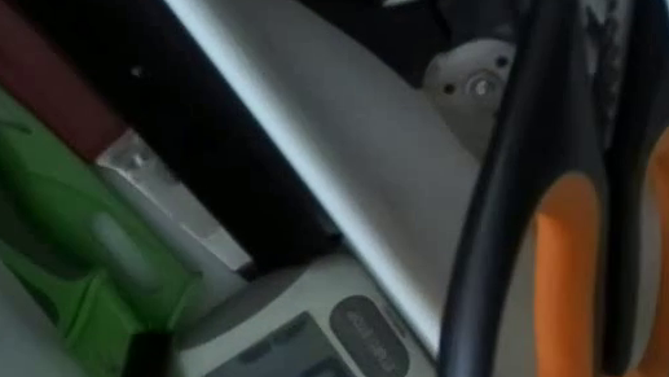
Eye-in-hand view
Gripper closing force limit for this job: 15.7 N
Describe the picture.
A blurry close-up shows black and orange looped handles beside a pale device with a small screen, a long black strip and a green object.

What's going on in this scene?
Several items are packed closely together in a dim, blurry close-up. Black handles with orange inner edges are on the right, and a pale device with a dark oval button and a grey screen is at the bottom. Green, dark red and black pieces lie on the left.

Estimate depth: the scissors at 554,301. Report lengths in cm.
20.6 cm

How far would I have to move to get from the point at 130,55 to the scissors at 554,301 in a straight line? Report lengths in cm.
11.1 cm

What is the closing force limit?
The closing force limit is 15.7 N.

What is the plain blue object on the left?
It's green, not blue.

